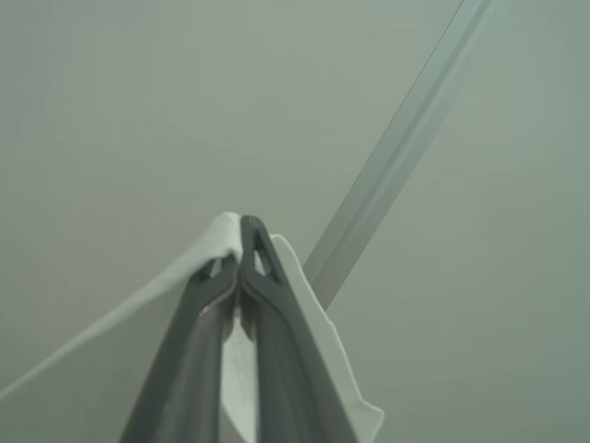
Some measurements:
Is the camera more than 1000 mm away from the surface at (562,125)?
no
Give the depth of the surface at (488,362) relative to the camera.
~739 mm
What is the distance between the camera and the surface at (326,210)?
~518 mm
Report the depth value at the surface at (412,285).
~614 mm
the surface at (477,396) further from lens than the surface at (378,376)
yes
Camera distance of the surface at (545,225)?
~683 mm
